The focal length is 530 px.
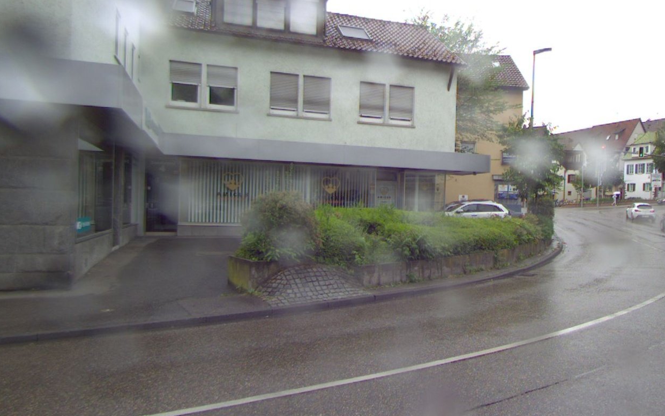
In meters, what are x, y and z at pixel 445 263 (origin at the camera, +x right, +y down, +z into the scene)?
(2.57, 1.22, 11.79)

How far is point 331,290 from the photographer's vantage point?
31.3ft

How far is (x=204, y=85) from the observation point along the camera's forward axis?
18.7m

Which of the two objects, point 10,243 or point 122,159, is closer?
point 10,243

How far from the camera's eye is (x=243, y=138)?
59.2ft

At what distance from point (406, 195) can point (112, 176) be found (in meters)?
13.4

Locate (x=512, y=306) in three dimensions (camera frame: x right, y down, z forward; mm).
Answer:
(5078, 2675, 14370)

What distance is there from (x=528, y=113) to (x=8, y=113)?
16.1 m

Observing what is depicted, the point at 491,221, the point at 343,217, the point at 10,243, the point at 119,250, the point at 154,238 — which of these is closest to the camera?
the point at 10,243

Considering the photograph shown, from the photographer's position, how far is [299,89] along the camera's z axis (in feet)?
63.3

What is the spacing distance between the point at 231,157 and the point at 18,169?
9.78m

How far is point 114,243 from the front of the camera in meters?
14.5

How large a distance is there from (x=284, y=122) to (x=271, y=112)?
0.53 metres

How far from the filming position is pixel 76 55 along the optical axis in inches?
399

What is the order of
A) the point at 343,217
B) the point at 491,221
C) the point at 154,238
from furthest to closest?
the point at 154,238, the point at 491,221, the point at 343,217

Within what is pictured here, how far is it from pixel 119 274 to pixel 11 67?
3.74 metres

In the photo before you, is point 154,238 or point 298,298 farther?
point 154,238

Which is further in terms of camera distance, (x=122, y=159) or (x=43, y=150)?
(x=122, y=159)

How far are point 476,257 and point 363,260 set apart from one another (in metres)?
3.88

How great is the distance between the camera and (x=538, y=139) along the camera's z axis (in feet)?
59.0

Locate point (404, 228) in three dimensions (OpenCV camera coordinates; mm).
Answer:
(1579, 415, 11296)

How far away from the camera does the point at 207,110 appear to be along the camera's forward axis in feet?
61.2

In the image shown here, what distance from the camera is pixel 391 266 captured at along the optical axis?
35.1ft
